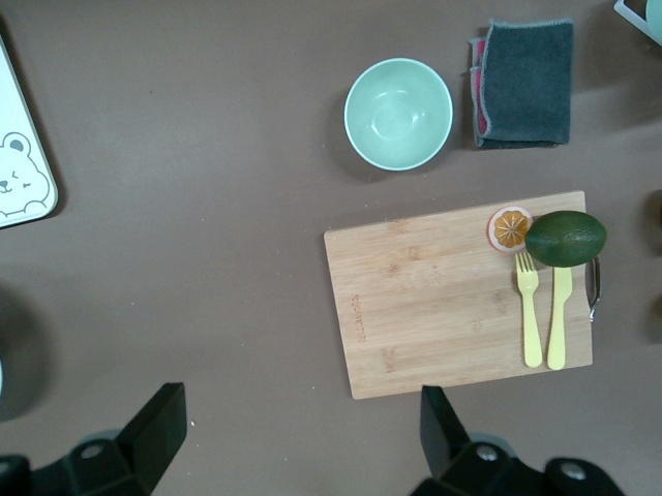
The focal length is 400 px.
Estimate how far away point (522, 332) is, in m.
0.525
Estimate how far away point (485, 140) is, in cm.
47.8
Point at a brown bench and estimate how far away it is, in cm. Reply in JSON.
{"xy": [208, 259], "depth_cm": 53.4}
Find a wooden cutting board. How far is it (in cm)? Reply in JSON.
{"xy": [434, 300], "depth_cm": 52.0}
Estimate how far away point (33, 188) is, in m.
0.516
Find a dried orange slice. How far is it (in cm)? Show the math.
Location: (509, 228)
Edges: (500, 251), (514, 207)
Size in pixels = √((514 - 500)² + (251 - 207)²) = 46 px
Actual size ≈ 5.7 cm
Distance from the camera = focal length × actual size / size in pixels = 400 × 5.7 / 46 = 49.6 cm
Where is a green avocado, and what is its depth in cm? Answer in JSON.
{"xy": [566, 238], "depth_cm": 44.4}
